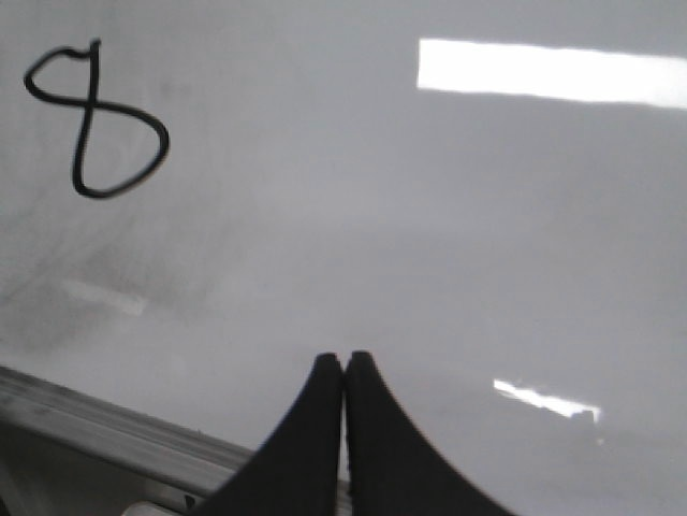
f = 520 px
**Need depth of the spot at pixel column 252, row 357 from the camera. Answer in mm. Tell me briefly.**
Somewhere near 198 millimeters.

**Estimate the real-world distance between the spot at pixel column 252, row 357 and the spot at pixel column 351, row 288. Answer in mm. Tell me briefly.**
45 millimeters

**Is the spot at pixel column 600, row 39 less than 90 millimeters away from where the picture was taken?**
no

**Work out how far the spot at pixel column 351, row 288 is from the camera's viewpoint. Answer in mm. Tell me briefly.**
Somewhere near 195 millimeters.

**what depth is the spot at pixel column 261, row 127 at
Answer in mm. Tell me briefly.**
214 millimeters, roughly.

